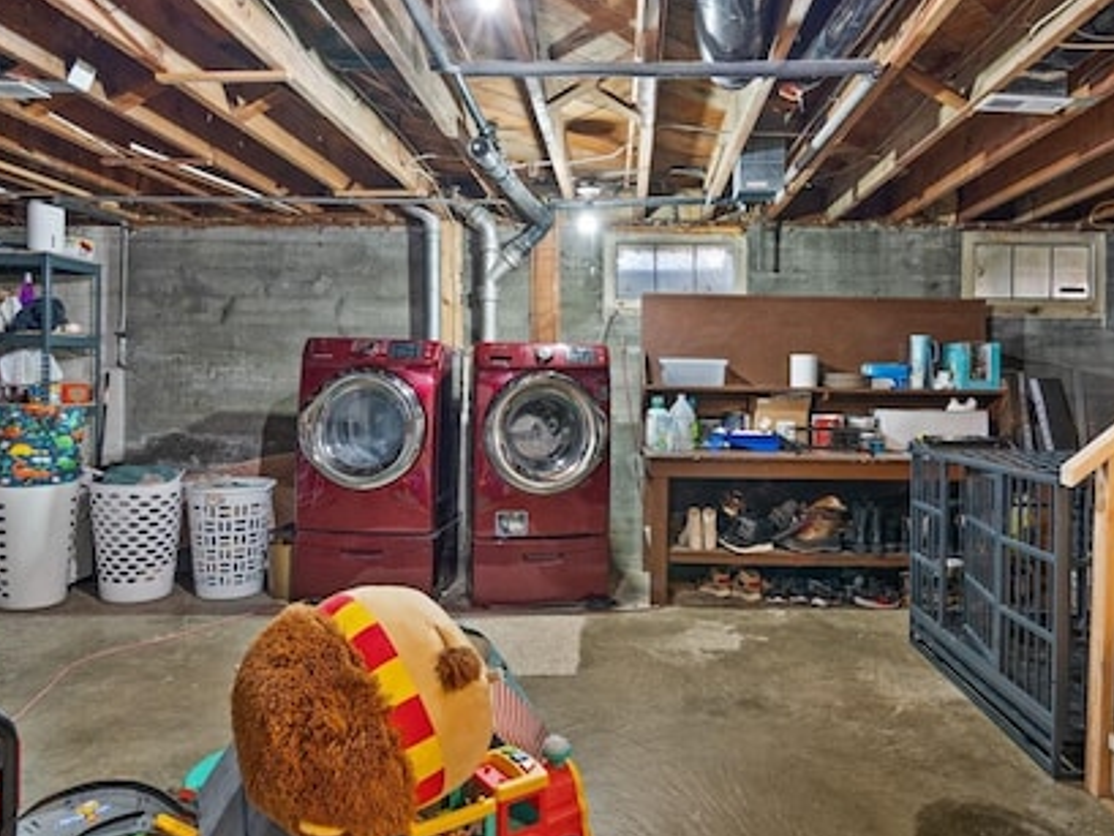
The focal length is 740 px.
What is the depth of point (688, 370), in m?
4.512
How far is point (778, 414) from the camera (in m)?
4.562
